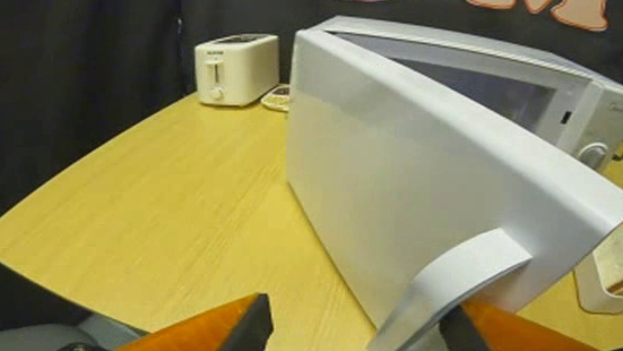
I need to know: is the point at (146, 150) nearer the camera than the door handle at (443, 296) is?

Nope.

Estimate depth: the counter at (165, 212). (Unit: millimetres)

405 mm.

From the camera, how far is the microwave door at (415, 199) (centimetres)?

18.5 cm.

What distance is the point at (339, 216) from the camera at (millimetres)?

299 mm.

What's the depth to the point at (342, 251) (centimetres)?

31.1 cm.

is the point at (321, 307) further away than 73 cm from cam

Nope.

